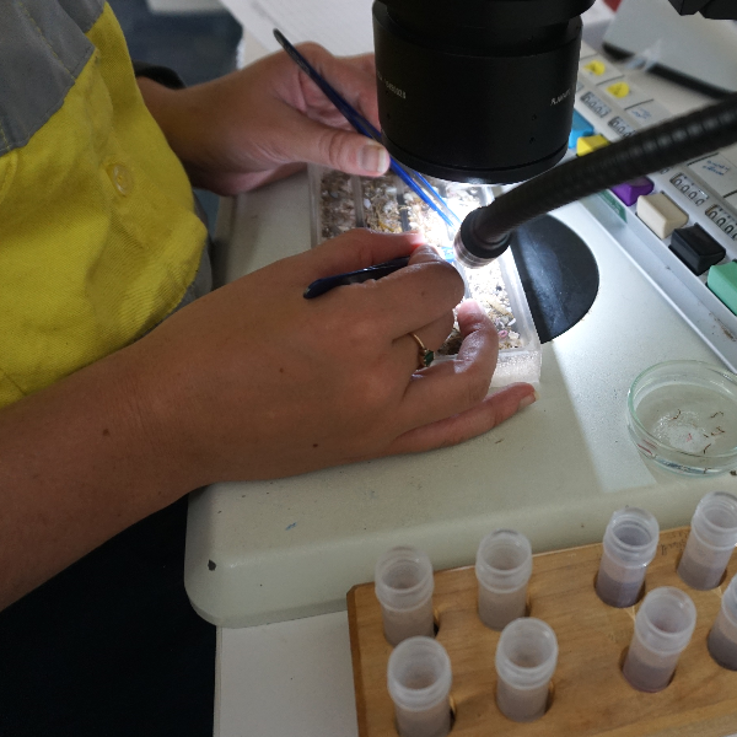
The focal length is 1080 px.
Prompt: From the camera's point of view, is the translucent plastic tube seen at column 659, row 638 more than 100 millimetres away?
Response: Yes

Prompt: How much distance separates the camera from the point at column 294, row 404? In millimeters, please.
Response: 327 millimetres

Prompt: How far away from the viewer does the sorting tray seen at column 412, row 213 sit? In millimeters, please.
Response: 407 millimetres

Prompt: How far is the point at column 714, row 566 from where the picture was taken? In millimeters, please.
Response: 305 millimetres

